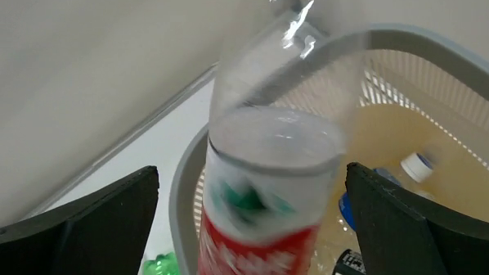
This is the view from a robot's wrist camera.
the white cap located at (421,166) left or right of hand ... right
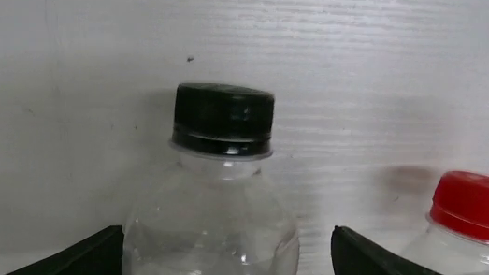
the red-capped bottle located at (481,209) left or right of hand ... right
